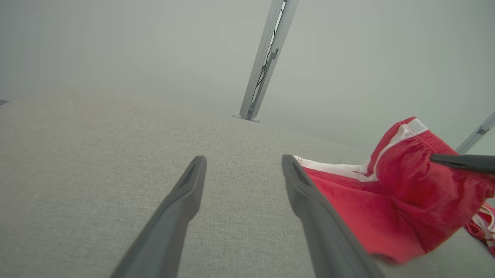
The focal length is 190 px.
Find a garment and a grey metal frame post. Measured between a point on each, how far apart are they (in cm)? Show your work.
Garment: at (404, 199), depth ≈ 23.1 cm
Grey metal frame post: at (263, 66), depth ≈ 63.7 cm
Difference in the image plane ≈ 33.6 cm
Depth difference = 63.7 - 23.1 = 40.6 cm
Total distance = √(difference in the image plane² + depth difference²) = √(33.6² + 40.6²) = 52.7 cm
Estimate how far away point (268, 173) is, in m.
0.285
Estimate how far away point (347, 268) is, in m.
0.051
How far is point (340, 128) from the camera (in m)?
0.764
